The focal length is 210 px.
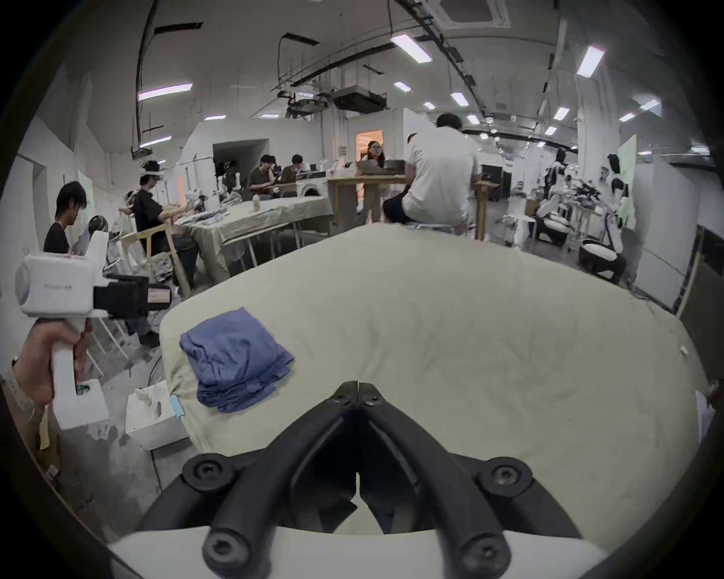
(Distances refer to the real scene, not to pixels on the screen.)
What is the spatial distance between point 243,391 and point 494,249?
1020mm

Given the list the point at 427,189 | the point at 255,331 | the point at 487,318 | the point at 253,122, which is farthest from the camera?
the point at 253,122

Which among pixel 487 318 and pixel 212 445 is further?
pixel 487 318

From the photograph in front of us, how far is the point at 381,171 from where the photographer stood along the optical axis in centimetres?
195.4

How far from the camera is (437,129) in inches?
43.47

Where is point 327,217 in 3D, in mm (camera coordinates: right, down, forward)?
(-338, -716, 2037)

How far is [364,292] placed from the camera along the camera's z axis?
0.569 meters

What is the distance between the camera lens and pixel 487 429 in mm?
228

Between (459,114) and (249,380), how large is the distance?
9052mm

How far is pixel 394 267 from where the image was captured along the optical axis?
0.695m

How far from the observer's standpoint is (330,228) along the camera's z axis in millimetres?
2107

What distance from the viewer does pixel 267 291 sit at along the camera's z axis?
595 mm

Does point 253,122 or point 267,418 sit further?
point 253,122

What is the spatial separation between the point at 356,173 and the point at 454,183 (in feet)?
5.147

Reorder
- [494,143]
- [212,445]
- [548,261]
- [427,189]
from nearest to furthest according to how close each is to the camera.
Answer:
[212,445]
[548,261]
[427,189]
[494,143]

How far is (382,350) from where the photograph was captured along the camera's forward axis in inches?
15.13

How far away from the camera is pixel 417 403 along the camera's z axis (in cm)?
28.4

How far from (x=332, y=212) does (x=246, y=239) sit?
0.925 meters

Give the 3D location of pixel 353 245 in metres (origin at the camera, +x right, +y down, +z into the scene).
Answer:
(-0.038, -0.193, 0.914)

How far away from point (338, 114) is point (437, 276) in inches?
321.41

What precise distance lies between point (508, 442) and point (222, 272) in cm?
167.0

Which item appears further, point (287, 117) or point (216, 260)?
point (287, 117)

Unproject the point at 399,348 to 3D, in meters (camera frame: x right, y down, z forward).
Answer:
(0.070, 0.109, 0.388)
